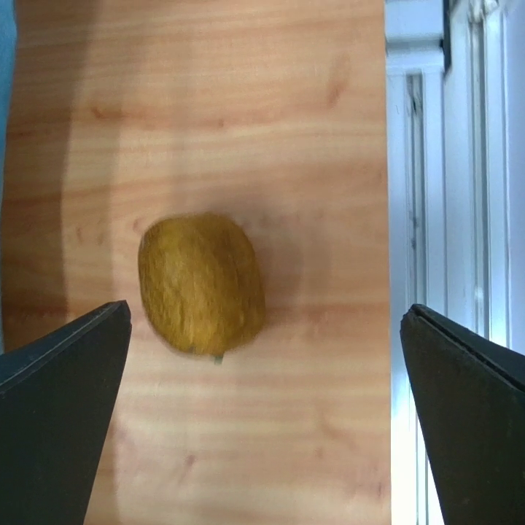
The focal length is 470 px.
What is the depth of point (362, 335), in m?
0.234
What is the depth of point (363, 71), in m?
0.236
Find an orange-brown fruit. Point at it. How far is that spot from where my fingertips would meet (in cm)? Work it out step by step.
Where the fingertips would meet: pixel (261, 315), depth ≈ 14.9 cm
Orange-brown fruit: pixel (197, 257), depth ≈ 18.9 cm
Forward = object depth - fingertip depth = 18.9 - 14.9 = 4.0 cm
Right of the fingertips ≈ -2.6 cm
Down from the fingertips ≈ -1.8 cm
Total distance = √(forward² + right² + down²) = √(4.0² + (-2.6)² + (-1.8)²) = 5.1 cm
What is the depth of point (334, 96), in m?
0.238
